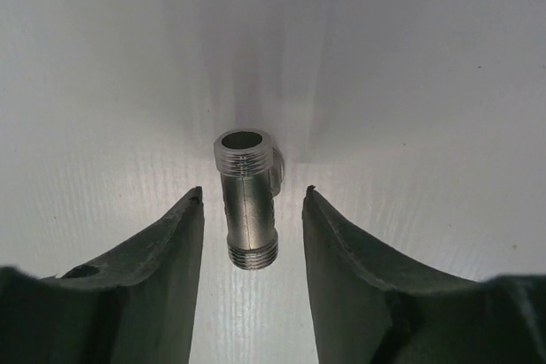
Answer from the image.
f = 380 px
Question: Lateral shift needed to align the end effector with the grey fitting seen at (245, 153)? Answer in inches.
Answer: 0.1 in left

